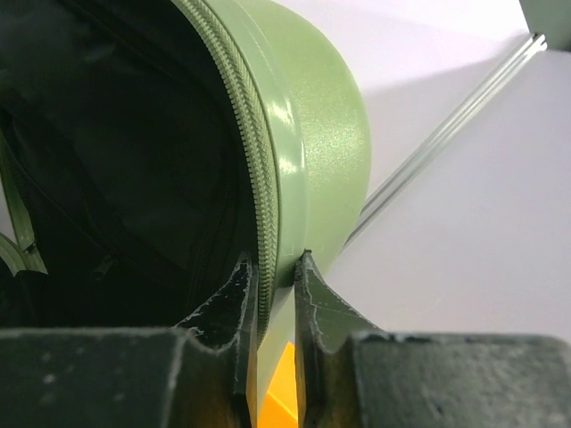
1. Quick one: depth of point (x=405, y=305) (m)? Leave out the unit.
0.664
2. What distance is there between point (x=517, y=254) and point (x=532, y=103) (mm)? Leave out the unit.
311
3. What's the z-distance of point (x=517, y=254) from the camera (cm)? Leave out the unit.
59.1
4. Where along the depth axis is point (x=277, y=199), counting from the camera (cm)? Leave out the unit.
12.9
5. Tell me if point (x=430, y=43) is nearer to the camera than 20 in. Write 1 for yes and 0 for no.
0
